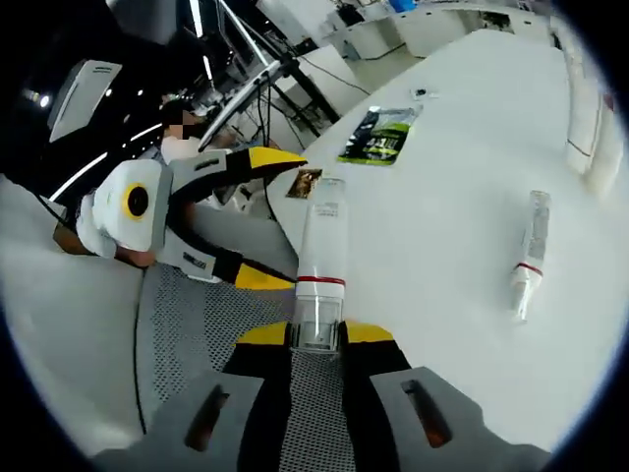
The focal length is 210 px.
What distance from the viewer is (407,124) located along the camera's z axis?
11.00 inches

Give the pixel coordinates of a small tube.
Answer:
[527, 258]

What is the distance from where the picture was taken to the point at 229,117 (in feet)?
1.198

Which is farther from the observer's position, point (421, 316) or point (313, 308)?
point (421, 316)

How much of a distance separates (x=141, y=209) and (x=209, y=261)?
0.071 metres

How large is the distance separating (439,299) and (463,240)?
62 millimetres

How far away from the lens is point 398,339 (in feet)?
0.522

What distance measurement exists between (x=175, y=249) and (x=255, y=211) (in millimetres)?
1782

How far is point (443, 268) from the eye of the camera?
0.165 meters

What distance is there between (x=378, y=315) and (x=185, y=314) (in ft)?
0.639

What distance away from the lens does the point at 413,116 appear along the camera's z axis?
0.281 meters

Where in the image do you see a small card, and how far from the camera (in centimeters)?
[305,183], 35.5 centimeters

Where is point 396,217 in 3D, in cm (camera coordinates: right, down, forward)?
(9.1, -1.6, 22.2)

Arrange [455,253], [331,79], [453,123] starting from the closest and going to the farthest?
[455,253] < [453,123] < [331,79]

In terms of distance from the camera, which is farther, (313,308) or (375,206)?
(375,206)

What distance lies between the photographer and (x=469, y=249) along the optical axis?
157 mm

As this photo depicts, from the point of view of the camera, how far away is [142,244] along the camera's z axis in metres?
0.120

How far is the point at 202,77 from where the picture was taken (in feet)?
10.549

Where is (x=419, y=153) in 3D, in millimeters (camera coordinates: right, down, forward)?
(140, -106, 244)

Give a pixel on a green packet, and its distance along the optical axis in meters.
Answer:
(379, 134), 0.306 meters
